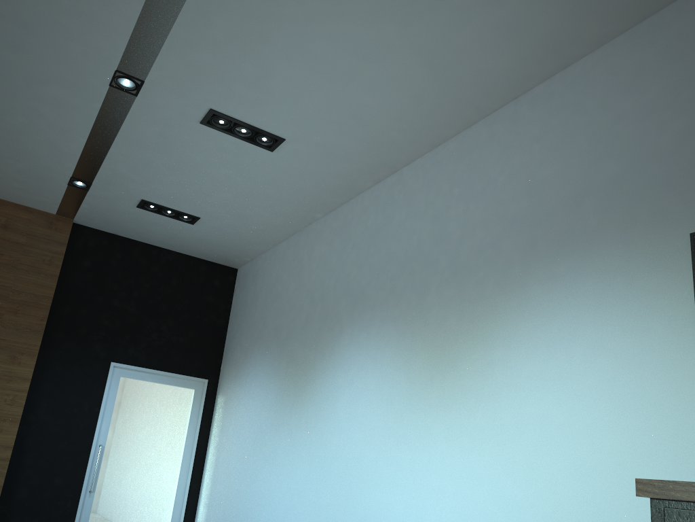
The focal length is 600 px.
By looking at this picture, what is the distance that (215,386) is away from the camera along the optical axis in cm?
772

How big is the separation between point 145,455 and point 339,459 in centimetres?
331

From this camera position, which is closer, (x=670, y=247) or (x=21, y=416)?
(x=670, y=247)

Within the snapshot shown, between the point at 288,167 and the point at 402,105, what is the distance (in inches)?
55.6

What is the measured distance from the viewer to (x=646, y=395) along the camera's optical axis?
2.78 m

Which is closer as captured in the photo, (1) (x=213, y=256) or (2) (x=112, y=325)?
(2) (x=112, y=325)

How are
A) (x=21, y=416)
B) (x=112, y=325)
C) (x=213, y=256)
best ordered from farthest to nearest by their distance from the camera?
(x=213, y=256) > (x=112, y=325) > (x=21, y=416)

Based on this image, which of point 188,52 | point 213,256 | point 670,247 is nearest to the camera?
point 670,247

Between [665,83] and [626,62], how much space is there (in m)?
0.33

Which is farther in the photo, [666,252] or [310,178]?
[310,178]

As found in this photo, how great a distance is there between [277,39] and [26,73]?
202cm

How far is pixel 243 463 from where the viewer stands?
644cm

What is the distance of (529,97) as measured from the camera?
13.1 feet

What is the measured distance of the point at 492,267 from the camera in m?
3.88

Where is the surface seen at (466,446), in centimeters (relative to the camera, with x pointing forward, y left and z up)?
(368, -73, -97)

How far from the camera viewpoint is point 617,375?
115 inches

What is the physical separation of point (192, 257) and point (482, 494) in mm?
5497

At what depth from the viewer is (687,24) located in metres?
3.09

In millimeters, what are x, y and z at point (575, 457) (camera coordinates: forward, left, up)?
(3014, -1141, -846)

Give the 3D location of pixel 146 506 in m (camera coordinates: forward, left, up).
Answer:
(7.02, 2.34, -2.53)

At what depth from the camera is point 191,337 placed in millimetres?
7681

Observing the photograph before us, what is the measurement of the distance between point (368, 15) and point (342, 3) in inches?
6.9

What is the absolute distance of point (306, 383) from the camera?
18.6 feet
